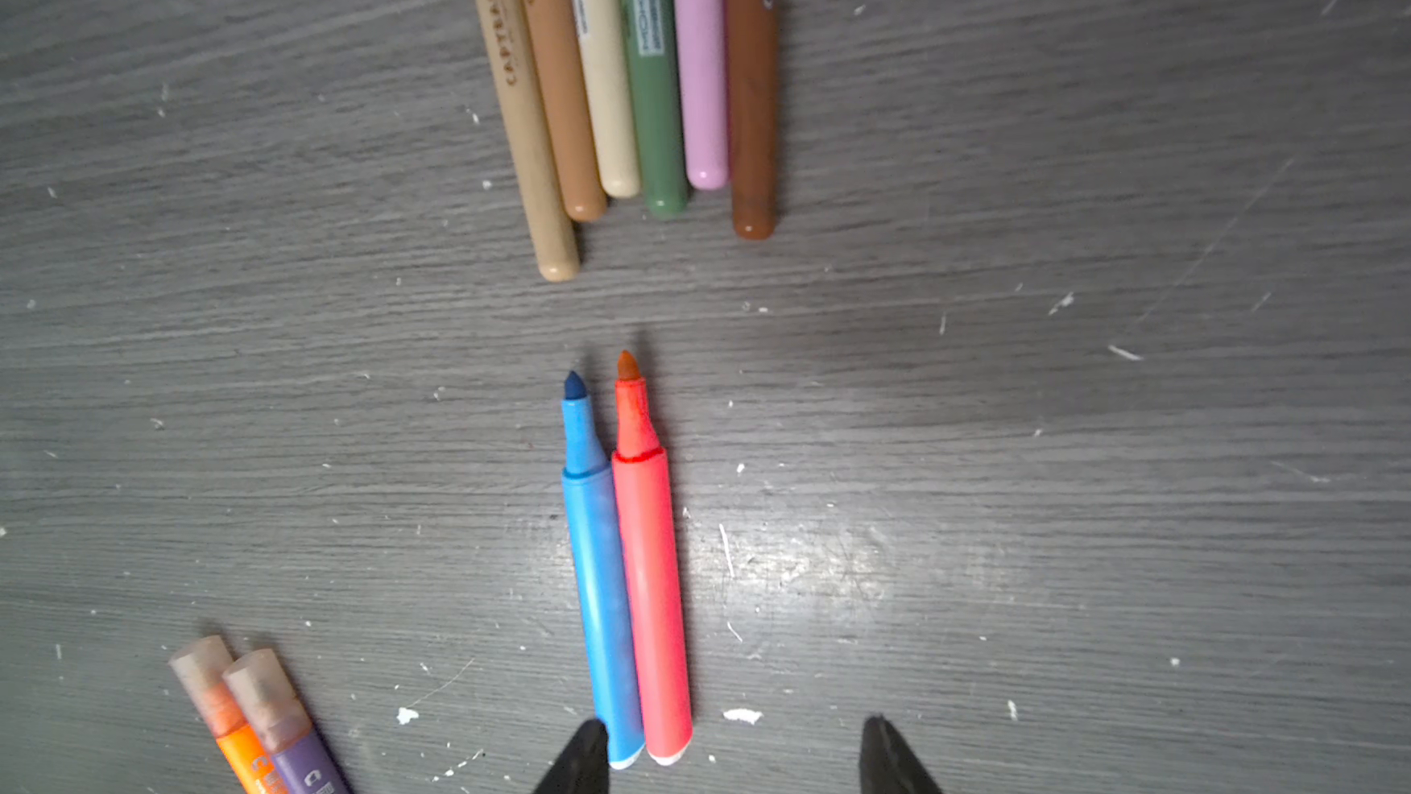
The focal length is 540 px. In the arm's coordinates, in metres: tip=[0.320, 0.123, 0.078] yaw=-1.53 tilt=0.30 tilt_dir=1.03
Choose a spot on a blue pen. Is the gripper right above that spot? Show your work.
Blue pen: at (598, 585)
Where the gripper would land: (793, 550)
Gap right in the image ~ -0.053 m
Gap up in the image ~ -0.009 m
Image right, in the arm's axes = (cos(yaw), sin(yaw)) = (cos(-1.53), sin(-1.53)) = (0.041, -0.999)
Image up, in the arm's axes = (-sin(yaw), cos(yaw)) = (0.999, 0.041)
Move = gap right * image right + gap up * image up = -0.053 * (0.041, -0.999) + (-0.009) * (0.999, 0.041) = (-0.011, 0.053) m
Goal = tip + move = (0.320, 0.123) + (-0.011, 0.053) = (0.309, 0.176) m
Length of the move = sqrt((-0.011)**2 + 0.053**2) = 0.054 m
Lined up (within 0.02 m)? 0.054 >= 0.02, so no
